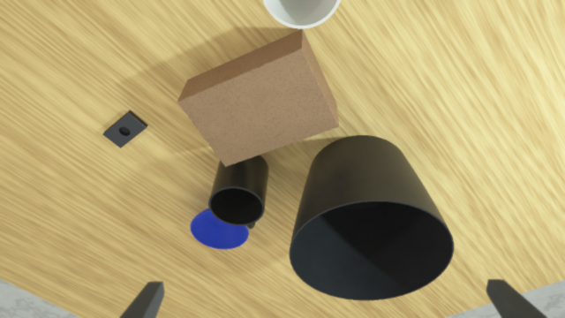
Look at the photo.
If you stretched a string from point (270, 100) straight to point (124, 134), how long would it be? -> approximately 10.1 in
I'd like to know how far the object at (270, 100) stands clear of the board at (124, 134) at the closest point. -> approximately 3.9 in
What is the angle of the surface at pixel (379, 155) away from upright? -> approximately 10°
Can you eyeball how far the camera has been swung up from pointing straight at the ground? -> approximately 40°
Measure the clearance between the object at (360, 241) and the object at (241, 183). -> approximately 1.9 in
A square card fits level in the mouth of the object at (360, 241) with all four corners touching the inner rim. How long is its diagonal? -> approximately 8.1 in
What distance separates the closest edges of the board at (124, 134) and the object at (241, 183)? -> approximately 4.8 in
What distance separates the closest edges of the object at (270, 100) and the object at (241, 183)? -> approximately 0.6 in
